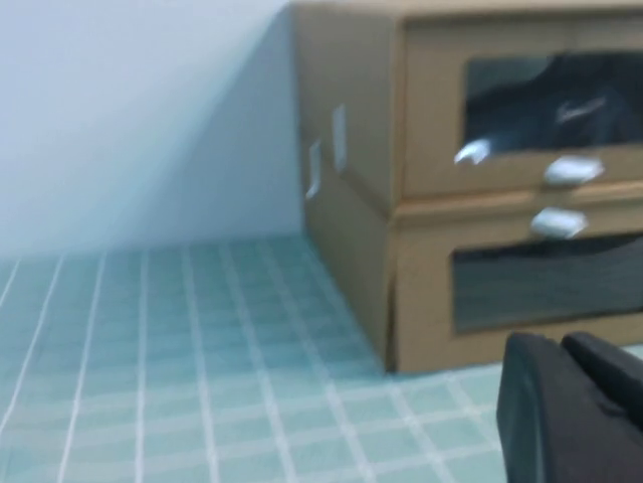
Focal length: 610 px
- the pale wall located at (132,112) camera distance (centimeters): 67.6
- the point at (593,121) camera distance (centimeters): 43.9
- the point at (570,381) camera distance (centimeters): 9.4
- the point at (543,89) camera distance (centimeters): 42.4
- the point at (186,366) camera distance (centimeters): 50.8
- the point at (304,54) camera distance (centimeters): 63.0
